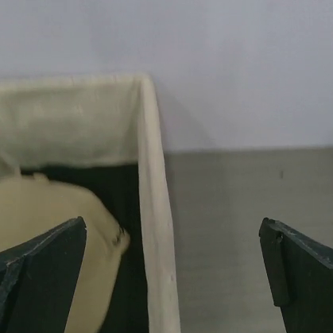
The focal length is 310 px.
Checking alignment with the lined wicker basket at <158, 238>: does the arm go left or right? Left.
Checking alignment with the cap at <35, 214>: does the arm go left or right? Left.
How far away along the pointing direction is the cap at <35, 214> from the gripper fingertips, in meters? About 0.118 meters.
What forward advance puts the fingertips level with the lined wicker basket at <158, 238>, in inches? About 2.5 inches.
